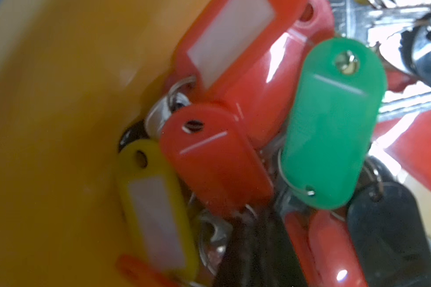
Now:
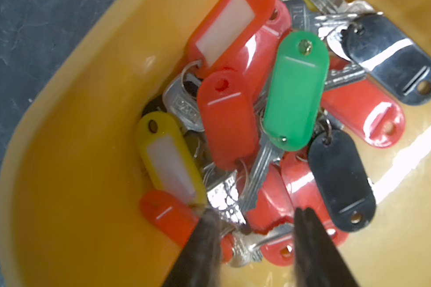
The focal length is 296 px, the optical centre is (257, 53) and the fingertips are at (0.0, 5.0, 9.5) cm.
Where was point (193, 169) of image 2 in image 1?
[184, 224]
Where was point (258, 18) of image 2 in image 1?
[281, 17]
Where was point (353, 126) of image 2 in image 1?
[414, 170]
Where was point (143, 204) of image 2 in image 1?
[120, 266]
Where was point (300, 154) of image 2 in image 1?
[335, 211]
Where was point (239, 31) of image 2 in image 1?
[252, 36]
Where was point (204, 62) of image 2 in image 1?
[199, 80]
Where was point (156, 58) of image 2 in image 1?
[137, 69]
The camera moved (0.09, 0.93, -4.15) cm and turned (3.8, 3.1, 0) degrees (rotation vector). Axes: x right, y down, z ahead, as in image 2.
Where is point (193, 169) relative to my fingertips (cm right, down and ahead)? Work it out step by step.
Match in image 1: (184, 224)
Lens distortion: small
Corrected for the turn = (184, 224) rotated by (-3.8, -3.1, 0) degrees = (163, 254)
Shift in y = 254 − 169 = 85 px
Pixels from centre = 254 − 53 = 201 px
Depth = (focal length × move down − pixels from centre × move ahead) ÷ shift = (296 × 0.93 − 201 × (-4.15)) ÷ 85 = (275.28 − (-834.15)) ÷ 85 = 1109.43 ÷ 85 = 13.1 cm
Right of the camera ≈ -2.8 cm
Down from the camera ≈ 4.8 cm
From the fingertips = (right, down, depth) − fingertips = (-2.8, 4.8, 13.1) − (0.0, 5.0, 9.5) = (-2.8, -0.2, 3.6) cm
Would the fingertips close on that exact spot? no
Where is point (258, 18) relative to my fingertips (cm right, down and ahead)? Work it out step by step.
Match in image 1: (281, 17)
Lens distortion: small
Corrected for the turn = (281, 17) rotated by (-3.8, -3.1, 0) degrees = (265, 37)
Shift in y = 37 − 18 = 19 px
Pixels from centre = 37 − 53 = -16 px
Depth = (focal length × move down − pixels from centre × move ahead) ÷ shift = (296 × 0.93 − (-16) × (-4.15)) ÷ 19 = (275.28 − 66.4) ÷ 19 = 208.88 ÷ 19 = 11.0 cm
Right of the camera = (x − centre x) × depth ÷ focal length = (258 − 257) × 11.0 ÷ 296 = 0.0 cm
Down from the camera = (y − centre y) × depth ÷ focal length = (18 − 53) × 11.0 ÷ 296 = -1.3 cm
From the fingertips = (right, down, depth) − fingertips = (0.0, -1.3, 11.0) − (0.0, 5.0, 9.5) = (0.0, -6.3, 1.5) cm
Would the fingertips close on that exact spot? no
